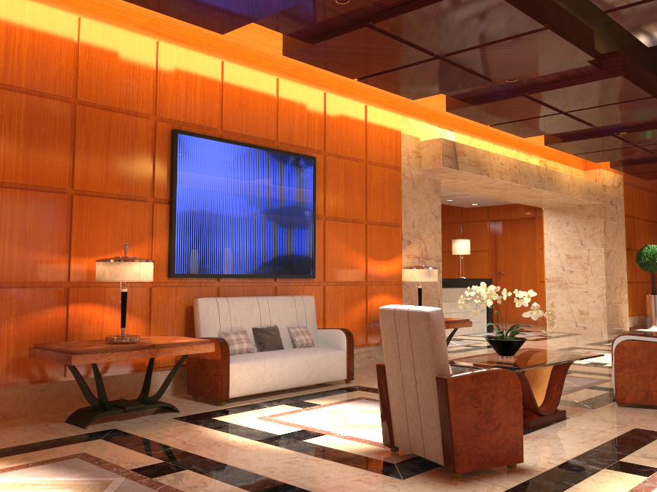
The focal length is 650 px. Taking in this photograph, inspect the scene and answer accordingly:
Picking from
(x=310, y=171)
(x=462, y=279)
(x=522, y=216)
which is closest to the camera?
(x=310, y=171)

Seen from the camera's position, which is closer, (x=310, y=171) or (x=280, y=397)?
(x=280, y=397)

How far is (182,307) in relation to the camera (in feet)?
20.8

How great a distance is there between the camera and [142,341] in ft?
17.5

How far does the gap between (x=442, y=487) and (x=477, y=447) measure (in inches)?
13.1

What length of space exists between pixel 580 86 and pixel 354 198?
2958 mm

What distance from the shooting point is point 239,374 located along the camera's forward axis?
5.91 m

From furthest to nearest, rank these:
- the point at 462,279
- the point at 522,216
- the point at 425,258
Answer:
the point at 522,216 > the point at 462,279 > the point at 425,258

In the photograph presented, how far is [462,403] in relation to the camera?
3722 mm

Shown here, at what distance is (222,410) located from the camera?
18.3 feet

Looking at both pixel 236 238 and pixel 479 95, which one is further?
pixel 479 95

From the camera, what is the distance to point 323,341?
23.7ft

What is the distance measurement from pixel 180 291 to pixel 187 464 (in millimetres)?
2582

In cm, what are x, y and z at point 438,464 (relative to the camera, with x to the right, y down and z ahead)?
(67, 133, 403)

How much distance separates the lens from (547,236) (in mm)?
14584

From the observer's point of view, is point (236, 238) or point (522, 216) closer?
point (236, 238)

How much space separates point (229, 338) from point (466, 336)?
25.0 ft

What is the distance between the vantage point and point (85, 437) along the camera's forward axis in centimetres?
462

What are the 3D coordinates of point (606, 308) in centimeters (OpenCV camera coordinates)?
(579, 130, 1367)

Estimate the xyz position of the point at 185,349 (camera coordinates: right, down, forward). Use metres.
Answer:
(-1.17, 0.84, 5.32)

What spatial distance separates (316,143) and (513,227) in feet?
34.3

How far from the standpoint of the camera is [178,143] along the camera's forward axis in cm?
630

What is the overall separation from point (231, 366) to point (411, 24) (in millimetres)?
3381
